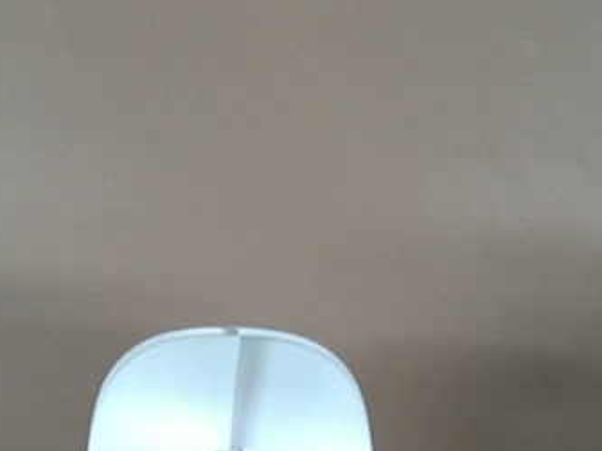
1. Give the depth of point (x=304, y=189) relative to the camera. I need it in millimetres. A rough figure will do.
Roughly 258 mm from the viewpoint.
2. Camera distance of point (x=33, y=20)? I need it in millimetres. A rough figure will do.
The depth is 263 mm.
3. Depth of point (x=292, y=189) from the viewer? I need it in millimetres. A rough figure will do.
It's about 259 mm away.
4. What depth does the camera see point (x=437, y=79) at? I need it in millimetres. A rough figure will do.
Maybe 259 mm.
